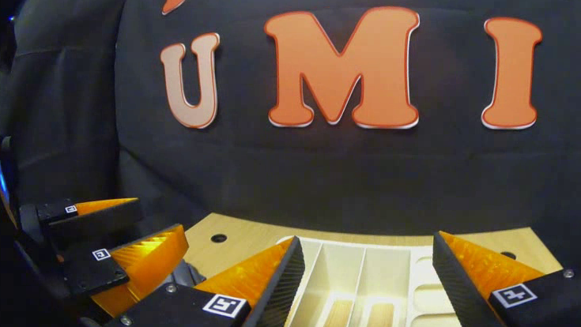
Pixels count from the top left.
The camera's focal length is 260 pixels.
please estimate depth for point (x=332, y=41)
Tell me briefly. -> It's about 473 mm away.
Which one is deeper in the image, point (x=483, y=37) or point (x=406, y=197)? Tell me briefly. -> The farther one is point (x=406, y=197).
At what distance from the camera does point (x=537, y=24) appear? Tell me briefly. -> Maybe 270 mm.
